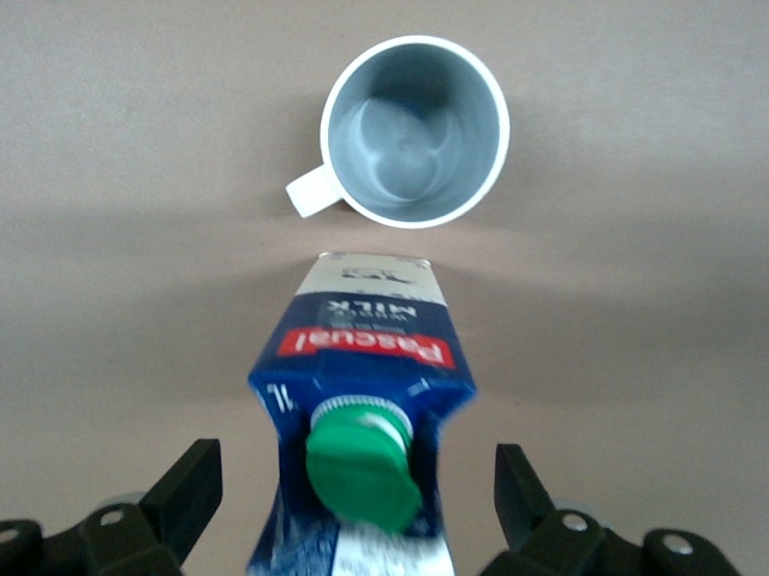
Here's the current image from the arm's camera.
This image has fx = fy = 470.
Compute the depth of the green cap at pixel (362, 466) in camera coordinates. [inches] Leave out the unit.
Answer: 5.7
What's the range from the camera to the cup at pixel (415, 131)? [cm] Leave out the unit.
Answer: 28.9
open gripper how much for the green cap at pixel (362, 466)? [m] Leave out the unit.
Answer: 0.032
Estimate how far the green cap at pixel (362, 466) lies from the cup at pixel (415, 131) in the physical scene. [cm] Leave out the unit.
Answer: 21.3
